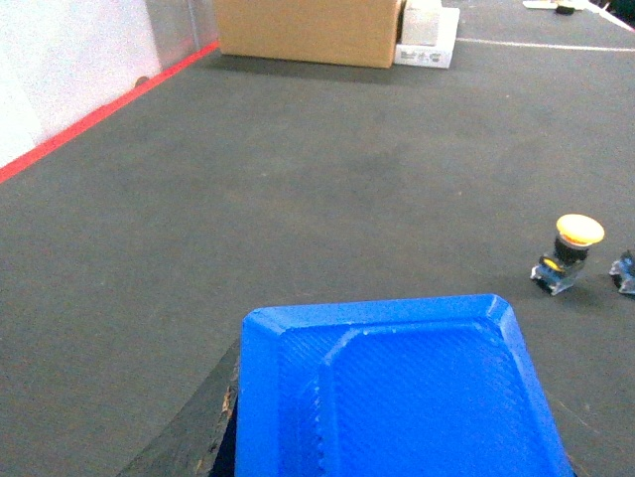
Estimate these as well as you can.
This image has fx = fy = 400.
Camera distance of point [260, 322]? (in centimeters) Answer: 6.9
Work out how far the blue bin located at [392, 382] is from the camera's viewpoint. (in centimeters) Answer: 6.2
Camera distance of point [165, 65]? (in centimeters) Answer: 98.2
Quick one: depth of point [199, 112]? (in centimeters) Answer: 78.1
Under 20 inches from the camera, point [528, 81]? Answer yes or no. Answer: No.
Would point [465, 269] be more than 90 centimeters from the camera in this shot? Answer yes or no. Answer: No.
